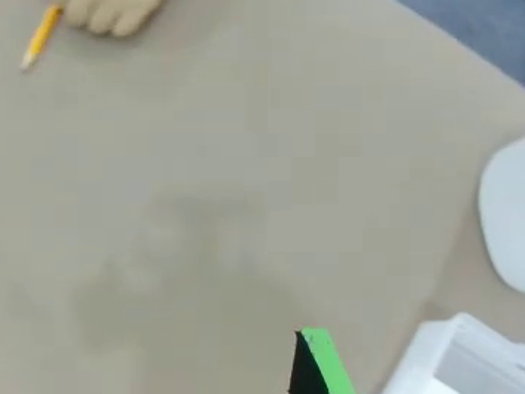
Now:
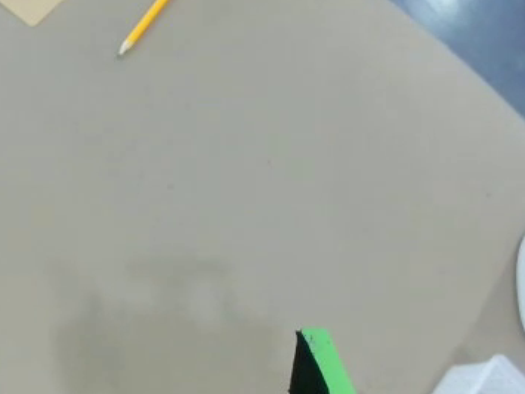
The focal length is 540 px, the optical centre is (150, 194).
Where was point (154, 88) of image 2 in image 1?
[65, 93]
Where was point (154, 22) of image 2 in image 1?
[55, 25]
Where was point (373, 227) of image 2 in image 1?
[313, 191]
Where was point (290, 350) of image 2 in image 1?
[246, 331]
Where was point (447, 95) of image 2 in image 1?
[375, 36]
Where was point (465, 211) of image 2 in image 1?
[411, 155]
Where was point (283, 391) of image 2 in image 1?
[246, 373]
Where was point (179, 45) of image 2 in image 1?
[83, 43]
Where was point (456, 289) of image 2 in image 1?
[413, 239]
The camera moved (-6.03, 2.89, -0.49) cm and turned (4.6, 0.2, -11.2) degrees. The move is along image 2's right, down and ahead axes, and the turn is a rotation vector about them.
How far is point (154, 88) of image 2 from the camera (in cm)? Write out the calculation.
Same point in image 1: (65, 93)
Lens distortion: small
Without the rotation = (65, 93) rotated by (-4.6, -0.2, 11.2) degrees = (81, 122)
Parallax in x = 81 - 154 = -73 px
Pixels from centre = 81 - 150 = -69 px
Depth = (focal length * move right - pixels from centre * move ahead) / parallax = (540 * (-6.03) - (-69) * (-0.49)) / (-73) = (-3256.2 - 33.81) / (-73) = -3290.01 / (-73) = 45.1 cm
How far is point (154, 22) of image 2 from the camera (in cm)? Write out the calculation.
Same point in image 1: (55, 25)
Lens distortion: too large to triangulate
Depth: about 46.0 cm
